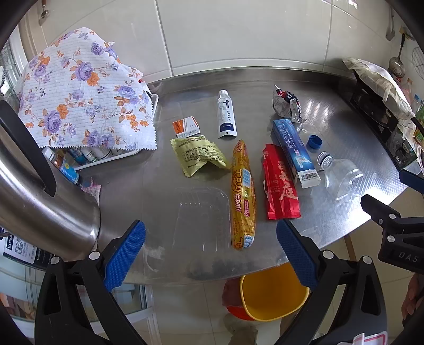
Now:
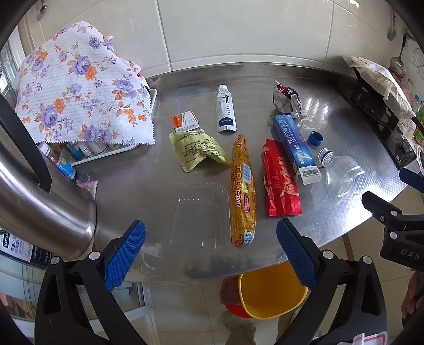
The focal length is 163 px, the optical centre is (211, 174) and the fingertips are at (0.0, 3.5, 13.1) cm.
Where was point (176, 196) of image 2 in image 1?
[178, 201]
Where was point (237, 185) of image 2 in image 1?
[237, 190]
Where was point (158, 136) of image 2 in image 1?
[160, 142]
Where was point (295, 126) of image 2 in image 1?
[294, 130]
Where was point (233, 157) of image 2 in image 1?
[233, 162]
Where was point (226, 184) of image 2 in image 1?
[227, 188]
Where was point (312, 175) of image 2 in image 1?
[311, 179]
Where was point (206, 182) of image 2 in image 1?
[207, 186]
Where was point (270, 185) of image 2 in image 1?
[269, 189]
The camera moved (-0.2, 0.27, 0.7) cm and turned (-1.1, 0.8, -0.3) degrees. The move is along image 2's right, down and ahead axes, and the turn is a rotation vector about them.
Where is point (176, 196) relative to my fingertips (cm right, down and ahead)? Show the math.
Same point in image 1: (178, 201)
Lens distortion: small
Corrected for the turn = (178, 201) rotated by (1.1, -0.8, 0.3) degrees = (176, 198)
Parallax in y = 198 - 196 = 2 px, too small to triangulate
Depth: about 25.3 cm
Right of the camera: about -5.6 cm
Down from the camera: about 3.6 cm
Offset = (right, down, depth) - fingertips = (-5.6, 3.6, 25.3) - (0.0, 3.5, 13.1) = (-5.6, 0.1, 12.2) cm
Between the fingers? no
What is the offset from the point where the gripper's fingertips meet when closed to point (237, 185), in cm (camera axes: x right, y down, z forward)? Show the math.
Same point in image 1: (237, 190)
Lens distortion: small
Corrected for the turn = (237, 190) rotated by (1.1, -0.8, 0.3) degrees = (235, 187)
Parallax in x = 235 - 237 = -2 px, too small to triangulate
Depth: about 22.6 cm
Right of the camera = (x - centre x) * depth / focal length = (237 - 211) * 22.6 / 163 = 3.6 cm
Down from the camera = (y - centre y) * depth / focal length = (185 - 174) * 22.6 / 163 = 1.5 cm
Offset = (right, down, depth) - fingertips = (3.6, 1.5, 22.6) - (0.0, 3.5, 13.1) = (3.6, -2.0, 9.5) cm
Between the fingers? no
